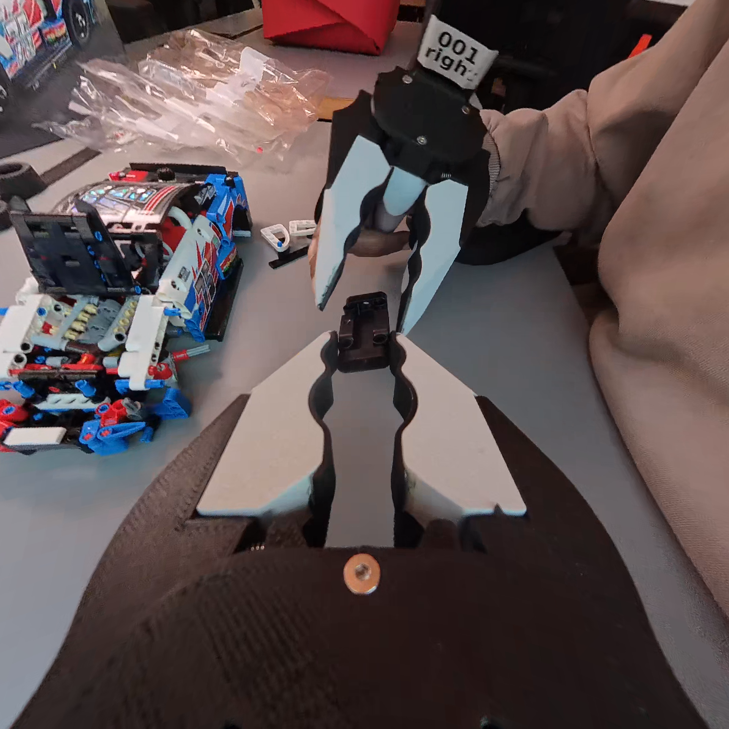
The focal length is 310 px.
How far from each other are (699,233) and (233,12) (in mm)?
3848

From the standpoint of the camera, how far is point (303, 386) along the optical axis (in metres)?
0.10

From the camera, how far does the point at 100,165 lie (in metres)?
0.40

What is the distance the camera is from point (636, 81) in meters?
0.24

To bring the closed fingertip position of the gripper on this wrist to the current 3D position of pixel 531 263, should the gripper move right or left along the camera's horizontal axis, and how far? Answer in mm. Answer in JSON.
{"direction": "right", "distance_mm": 172}

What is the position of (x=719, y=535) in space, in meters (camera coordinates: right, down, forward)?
(0.166, 0.080, 0.143)

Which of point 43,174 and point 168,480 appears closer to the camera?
point 168,480

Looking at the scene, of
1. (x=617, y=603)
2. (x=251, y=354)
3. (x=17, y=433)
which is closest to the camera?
(x=617, y=603)

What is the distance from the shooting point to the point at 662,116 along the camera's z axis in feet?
0.77

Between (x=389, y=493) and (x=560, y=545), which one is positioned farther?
(x=389, y=493)

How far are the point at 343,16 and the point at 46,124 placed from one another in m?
0.65

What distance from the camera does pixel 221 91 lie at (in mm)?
428

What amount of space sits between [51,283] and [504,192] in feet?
1.13

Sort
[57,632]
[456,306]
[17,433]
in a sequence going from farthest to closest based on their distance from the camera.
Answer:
[456,306], [17,433], [57,632]

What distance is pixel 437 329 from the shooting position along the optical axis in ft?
0.82

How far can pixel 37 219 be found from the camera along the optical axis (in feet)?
0.54

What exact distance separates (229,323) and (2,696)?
0.21m

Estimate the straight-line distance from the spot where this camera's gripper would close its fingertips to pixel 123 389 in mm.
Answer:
150

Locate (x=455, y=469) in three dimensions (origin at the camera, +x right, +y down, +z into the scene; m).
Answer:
(0.022, 0.025, 0.072)

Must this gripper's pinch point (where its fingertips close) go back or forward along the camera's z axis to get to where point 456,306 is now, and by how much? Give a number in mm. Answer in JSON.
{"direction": "forward", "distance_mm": 117}

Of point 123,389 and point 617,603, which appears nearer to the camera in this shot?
point 617,603

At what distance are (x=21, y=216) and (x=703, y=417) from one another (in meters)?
0.37

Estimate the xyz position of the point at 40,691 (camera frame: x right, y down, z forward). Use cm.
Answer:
(-4.5, 4.6, 4.3)

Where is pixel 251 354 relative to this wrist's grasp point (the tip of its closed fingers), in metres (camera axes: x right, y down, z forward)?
(-0.084, 0.007, 0.075)

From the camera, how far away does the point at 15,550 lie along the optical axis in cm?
14.8

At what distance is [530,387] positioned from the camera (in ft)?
0.72

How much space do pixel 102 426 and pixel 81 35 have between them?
594 millimetres
